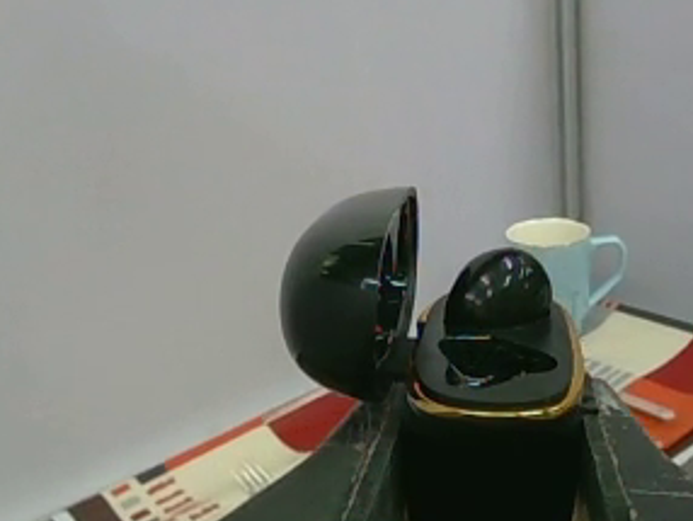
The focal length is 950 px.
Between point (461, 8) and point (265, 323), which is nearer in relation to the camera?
point (265, 323)

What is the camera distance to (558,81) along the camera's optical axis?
104.7cm

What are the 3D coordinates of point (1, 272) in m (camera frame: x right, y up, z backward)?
(-0.247, -0.009, -0.727)

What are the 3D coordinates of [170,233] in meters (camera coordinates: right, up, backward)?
(-0.141, 0.021, -0.804)

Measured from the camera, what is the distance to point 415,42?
92.0 centimetres

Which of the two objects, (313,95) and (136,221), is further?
(313,95)

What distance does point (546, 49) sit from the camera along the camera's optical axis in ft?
3.389

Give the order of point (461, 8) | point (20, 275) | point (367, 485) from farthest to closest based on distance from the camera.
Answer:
point (461, 8) > point (20, 275) > point (367, 485)

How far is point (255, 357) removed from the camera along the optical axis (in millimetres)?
879

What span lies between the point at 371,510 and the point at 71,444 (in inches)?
28.87

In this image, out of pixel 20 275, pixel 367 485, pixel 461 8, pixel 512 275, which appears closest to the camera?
pixel 367 485

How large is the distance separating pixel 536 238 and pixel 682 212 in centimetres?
18.8

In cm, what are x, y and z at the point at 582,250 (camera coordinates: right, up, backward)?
(22.4, 0.9, -88.0)

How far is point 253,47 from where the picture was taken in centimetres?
81.6

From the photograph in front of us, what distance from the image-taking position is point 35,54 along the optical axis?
71.2 cm

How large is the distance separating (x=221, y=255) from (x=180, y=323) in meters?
0.067

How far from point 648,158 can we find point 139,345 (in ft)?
1.833

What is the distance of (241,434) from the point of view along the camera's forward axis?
824 mm

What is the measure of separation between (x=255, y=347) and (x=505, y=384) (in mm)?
763

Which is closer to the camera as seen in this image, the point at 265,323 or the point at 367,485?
the point at 367,485

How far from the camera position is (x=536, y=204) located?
1076 mm

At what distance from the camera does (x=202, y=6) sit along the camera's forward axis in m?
0.781

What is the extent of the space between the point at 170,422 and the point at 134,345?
0.081 metres
